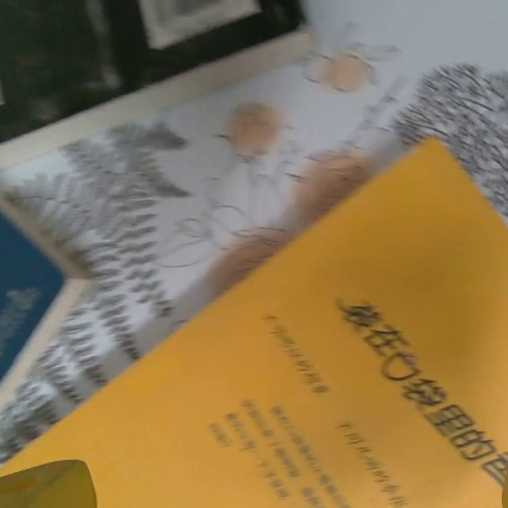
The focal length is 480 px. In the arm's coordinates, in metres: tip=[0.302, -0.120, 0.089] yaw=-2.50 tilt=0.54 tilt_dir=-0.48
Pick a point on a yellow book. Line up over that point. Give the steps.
Yellow book: pixel (389, 409)
Where the gripper would land: (344, 417)
Error right in the picture ≈ 0.014 m
Error up in the picture ≈ 0.003 m
Picture right, in the arm's axes = (cos(yaw), sin(yaw)) = (cos(-2.50), sin(-2.50)) = (-0.801, -0.598)
Picture up, in the arm's axes = (-sin(yaw), cos(yaw)) = (0.598, -0.801)
Move = error right × picture right + error up × picture up = 0.014 × (-0.801, -0.598) + 0.003 × (0.598, -0.801) = (-0.009, -0.011) m
Target = tip + move = (0.302, -0.120) + (-0.009, -0.011) = (0.293, -0.131) m
Length of the move = √((-0.009)² + (-0.011)²) = 0.014 m
Lined up before moving (within 0.02 m)? 0.014 < 0.02, so yes
